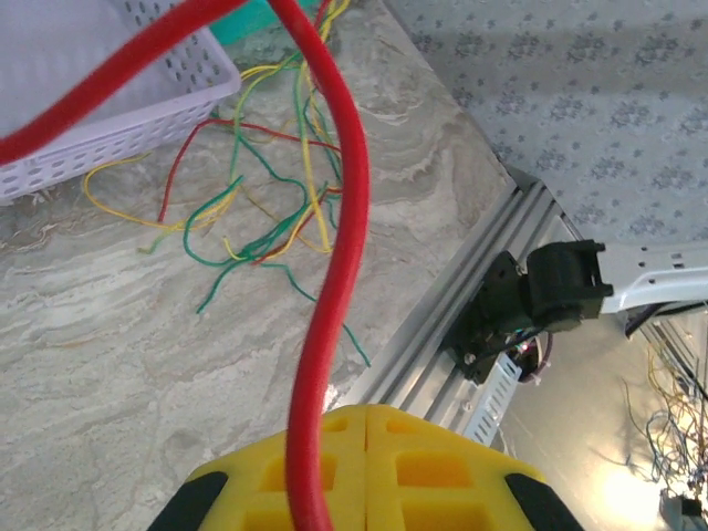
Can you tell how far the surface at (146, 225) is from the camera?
0.349 metres

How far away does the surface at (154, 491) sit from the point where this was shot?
0.293 metres

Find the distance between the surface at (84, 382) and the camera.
0.291 metres

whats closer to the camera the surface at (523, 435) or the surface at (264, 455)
The surface at (264, 455)

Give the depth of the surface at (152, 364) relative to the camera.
0.318 metres

